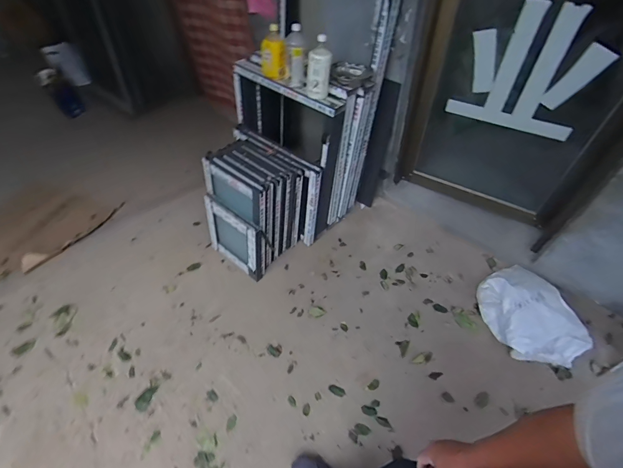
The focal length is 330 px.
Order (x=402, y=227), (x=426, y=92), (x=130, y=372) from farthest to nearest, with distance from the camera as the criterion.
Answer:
(x=402, y=227) > (x=426, y=92) > (x=130, y=372)

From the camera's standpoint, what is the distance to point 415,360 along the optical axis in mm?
1478

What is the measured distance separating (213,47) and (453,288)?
2348 millimetres

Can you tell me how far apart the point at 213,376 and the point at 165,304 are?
46.7 centimetres

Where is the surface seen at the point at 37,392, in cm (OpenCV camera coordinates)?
(-119.5, 69.0, 142.4)

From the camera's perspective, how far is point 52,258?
1.80 m

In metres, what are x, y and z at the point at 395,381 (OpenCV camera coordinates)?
(0.365, 0.643, 1.421)

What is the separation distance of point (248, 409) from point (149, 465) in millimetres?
412

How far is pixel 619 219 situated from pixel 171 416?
2002 mm

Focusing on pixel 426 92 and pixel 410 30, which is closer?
pixel 410 30

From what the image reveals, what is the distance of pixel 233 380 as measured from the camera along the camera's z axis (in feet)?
4.72

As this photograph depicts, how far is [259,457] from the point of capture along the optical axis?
126.9 cm

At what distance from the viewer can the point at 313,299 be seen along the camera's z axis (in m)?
1.66

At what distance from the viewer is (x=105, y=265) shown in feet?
5.73

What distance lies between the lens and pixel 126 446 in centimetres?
130.7

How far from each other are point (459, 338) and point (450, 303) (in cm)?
17.7

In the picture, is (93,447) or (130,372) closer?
(93,447)

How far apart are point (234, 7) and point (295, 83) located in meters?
1.10

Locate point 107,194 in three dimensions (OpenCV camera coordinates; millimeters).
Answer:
(-1474, -286, 2361)

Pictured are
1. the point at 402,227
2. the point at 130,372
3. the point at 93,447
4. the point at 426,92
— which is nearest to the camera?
the point at 93,447

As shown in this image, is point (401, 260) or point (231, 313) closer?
point (231, 313)

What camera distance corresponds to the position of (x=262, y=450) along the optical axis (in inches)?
50.53

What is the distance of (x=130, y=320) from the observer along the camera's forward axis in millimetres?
1619
